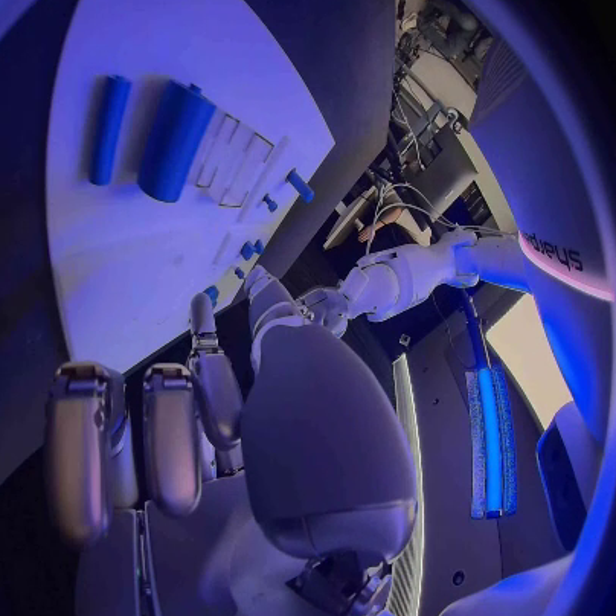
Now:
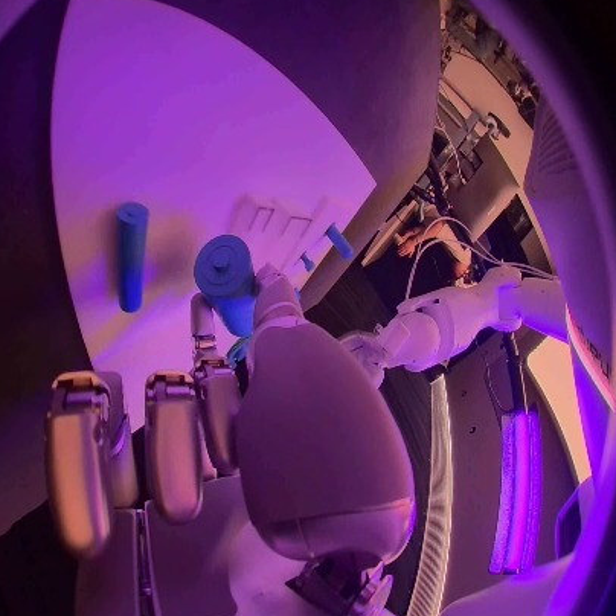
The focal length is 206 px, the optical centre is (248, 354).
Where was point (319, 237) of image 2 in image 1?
[281, 180]
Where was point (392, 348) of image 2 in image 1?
[353, 293]
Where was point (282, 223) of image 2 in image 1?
[246, 139]
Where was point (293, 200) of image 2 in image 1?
[256, 129]
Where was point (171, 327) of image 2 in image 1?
[137, 238]
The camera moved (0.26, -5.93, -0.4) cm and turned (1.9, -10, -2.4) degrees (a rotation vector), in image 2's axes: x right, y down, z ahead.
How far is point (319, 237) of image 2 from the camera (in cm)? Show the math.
In image 1: (281, 180)
Lens distortion: too large to triangulate
Depth ≈ 24.5 cm
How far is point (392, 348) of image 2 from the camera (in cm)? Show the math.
In image 1: (353, 293)
Lens distortion: too large to triangulate
Depth ≈ 32.5 cm
